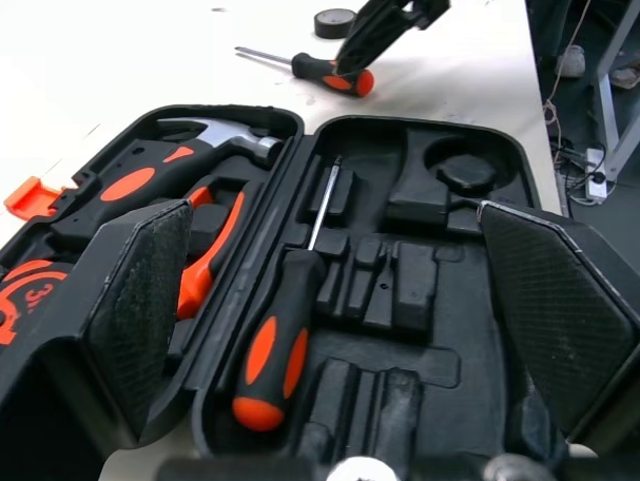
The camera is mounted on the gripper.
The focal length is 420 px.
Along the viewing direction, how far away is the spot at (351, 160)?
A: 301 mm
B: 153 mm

A

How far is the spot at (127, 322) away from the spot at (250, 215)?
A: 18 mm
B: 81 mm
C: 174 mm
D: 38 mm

C

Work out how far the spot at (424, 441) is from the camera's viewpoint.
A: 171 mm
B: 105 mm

A

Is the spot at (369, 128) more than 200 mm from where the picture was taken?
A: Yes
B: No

A

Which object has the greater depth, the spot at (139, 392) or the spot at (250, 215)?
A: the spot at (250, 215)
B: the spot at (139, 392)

A

